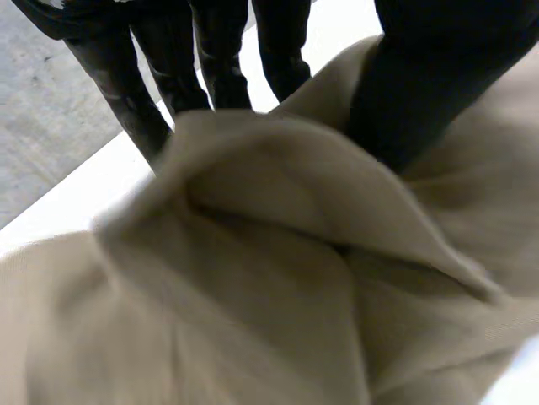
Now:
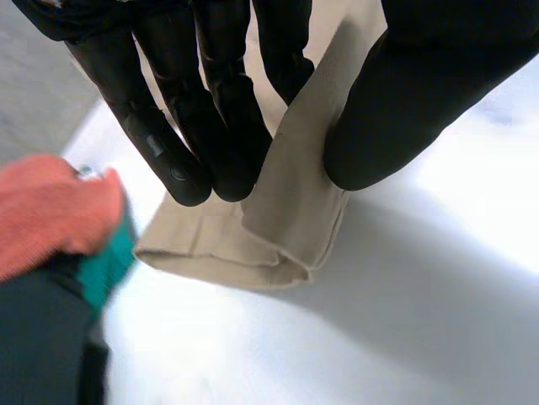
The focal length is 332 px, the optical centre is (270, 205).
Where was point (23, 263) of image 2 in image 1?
out of view
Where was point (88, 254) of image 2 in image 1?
out of view
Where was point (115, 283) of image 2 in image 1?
out of view
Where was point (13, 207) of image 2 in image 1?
out of view
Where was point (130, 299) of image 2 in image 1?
out of view
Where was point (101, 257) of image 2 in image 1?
out of view
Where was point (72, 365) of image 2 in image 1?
out of view
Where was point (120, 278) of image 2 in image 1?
out of view
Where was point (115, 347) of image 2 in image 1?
out of view
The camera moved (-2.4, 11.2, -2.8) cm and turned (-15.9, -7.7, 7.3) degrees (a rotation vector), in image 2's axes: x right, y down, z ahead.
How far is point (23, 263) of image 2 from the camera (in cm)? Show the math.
Same point in image 1: out of view, so can't triangulate
Depth ≈ 29.8 cm
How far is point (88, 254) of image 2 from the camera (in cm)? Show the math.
Same point in image 1: out of view, so can't triangulate
Depth ≈ 32.1 cm
